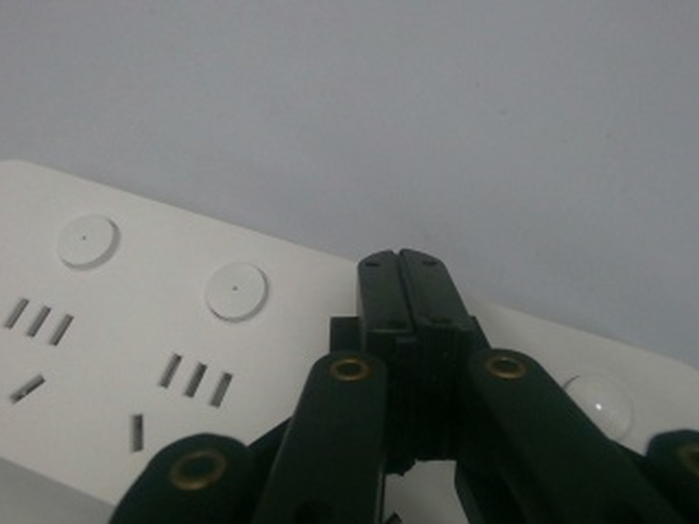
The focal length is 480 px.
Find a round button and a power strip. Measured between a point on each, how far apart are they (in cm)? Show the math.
Round button: pixel (88, 239), depth: about 11.8 cm
Power strip: pixel (105, 324), depth: about 11.0 cm
Offset in the image plane: about 2.2 cm
Depth offset = 11.8 - 11.0 = 0.8 cm
Distance = sqrt(offset in the image plane^2 + depth offset^2) = sqrt(2.2^2 + 0.8^2) = 2.3 cm
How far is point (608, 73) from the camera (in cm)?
17.7
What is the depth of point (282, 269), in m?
0.12
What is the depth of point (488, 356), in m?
0.07
